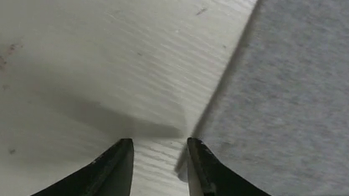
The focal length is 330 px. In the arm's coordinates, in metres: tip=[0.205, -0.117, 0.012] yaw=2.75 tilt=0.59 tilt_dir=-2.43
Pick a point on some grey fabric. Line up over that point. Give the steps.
Grey fabric: at (341, 45)
Where the gripper would land: (153, 138)
Offset right in the image ≈ 0.099 m
Offset up in the image ≈ 0.039 m
Image right, in the arm's axes = (cos(yaw), sin(yaw)) = (cos(2.75), sin(2.75)) = (-0.924, 0.382)
Image up, in the arm's axes = (-sin(yaw), cos(yaw)) = (-0.382, -0.924)
Move = offset right × image right + offset up × image up = 0.099 × (-0.924, 0.382) + 0.039 × (-0.382, -0.924) = (-0.106, 0.002) m
Goal = tip + move = (0.205, -0.117) + (-0.106, 0.002) = (0.099, -0.115) m
Distance to move = √((-0.106)² + 0.002²) = 0.106 m
Lined up already (within 0.02 m)? 0.106 ≥ 0.02, so no
